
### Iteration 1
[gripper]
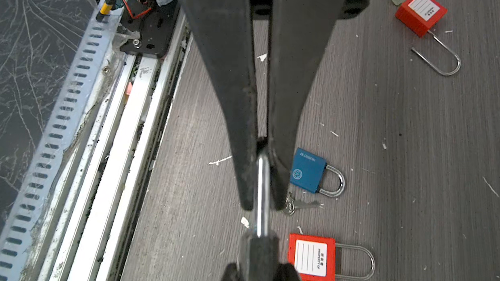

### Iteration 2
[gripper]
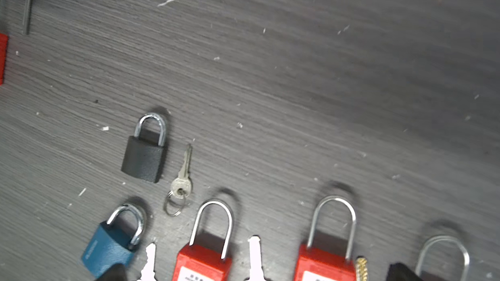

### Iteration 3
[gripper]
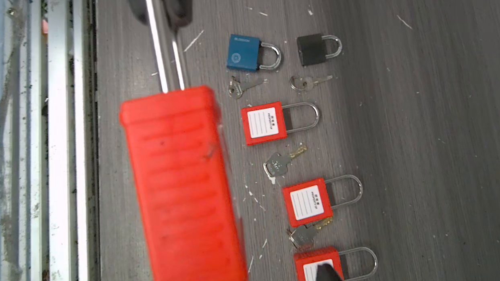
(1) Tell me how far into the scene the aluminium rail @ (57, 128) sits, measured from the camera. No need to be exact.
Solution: 31 cm.
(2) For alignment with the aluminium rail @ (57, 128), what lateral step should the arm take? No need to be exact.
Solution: 23 cm left.
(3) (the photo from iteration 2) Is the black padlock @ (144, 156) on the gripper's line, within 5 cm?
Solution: Nope.
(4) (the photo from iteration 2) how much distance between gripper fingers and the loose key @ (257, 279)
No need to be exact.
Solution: 13 cm.
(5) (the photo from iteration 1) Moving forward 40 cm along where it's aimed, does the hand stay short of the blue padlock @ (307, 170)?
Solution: Nope.
